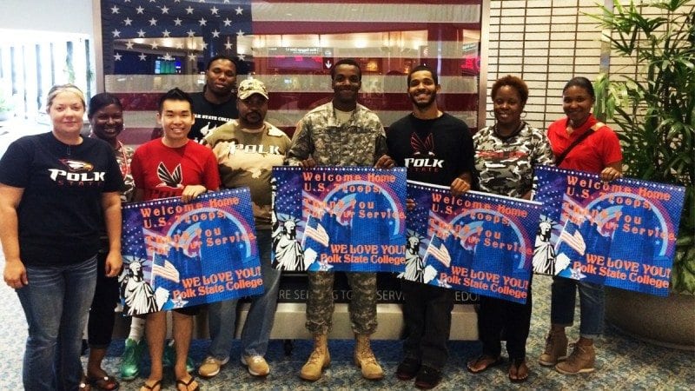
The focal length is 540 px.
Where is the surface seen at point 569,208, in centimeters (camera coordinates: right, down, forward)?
(118, 7, 284)

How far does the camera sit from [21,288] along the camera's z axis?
88.7 inches

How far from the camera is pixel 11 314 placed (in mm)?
4020

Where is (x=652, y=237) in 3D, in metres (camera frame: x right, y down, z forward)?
(1.57, 0.22, 2.77)

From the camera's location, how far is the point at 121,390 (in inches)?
115

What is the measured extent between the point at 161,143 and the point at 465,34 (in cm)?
203

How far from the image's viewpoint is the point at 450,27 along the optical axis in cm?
349

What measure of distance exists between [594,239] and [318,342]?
5.28ft

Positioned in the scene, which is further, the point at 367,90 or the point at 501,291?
the point at 367,90

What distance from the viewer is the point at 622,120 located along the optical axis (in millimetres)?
3807

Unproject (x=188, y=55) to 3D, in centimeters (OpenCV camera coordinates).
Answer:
(-103, -91, 349)

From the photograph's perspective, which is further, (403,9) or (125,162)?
(403,9)

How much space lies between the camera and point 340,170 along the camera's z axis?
111 inches

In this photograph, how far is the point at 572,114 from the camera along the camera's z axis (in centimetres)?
297

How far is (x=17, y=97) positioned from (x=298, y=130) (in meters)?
18.0

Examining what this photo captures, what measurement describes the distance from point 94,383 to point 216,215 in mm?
1183

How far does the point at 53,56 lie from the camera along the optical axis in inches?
615

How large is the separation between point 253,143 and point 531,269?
1.62m

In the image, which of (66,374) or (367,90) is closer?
(66,374)

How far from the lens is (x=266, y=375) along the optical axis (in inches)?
121

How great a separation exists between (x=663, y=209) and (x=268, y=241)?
2096 mm
